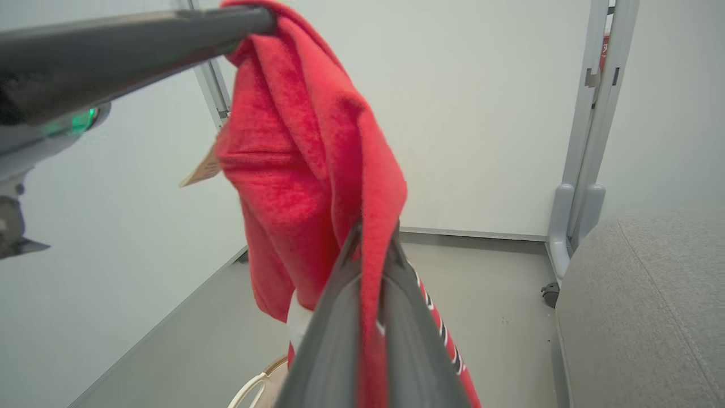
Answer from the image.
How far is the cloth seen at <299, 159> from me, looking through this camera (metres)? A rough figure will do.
Looks like 0.10 m.

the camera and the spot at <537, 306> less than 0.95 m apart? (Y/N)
Y.

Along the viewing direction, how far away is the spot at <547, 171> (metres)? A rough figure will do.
I'd say 0.68 m.

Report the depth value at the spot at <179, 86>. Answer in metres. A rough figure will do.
I'd estimate 0.71 m.

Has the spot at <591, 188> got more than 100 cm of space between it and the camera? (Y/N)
N.

